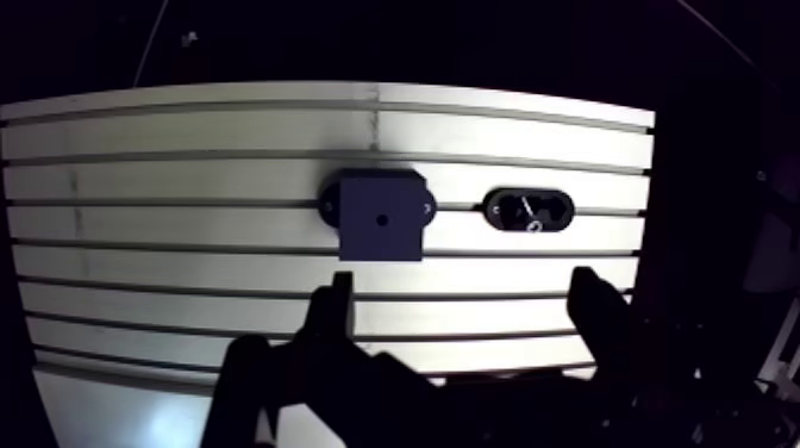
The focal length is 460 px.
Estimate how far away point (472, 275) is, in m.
0.491
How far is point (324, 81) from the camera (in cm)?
43.6
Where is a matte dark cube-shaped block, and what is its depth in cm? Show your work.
Pixel: (385, 198)
Edge pixels: (383, 172), (383, 260)
Apparent size = 260 - 172 = 88 px
Actual size ≈ 7.8 cm
Depth = focal length × actual size / apparent size = 460 × 7.8 / 88 = 40.8 cm
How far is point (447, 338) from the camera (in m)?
0.510
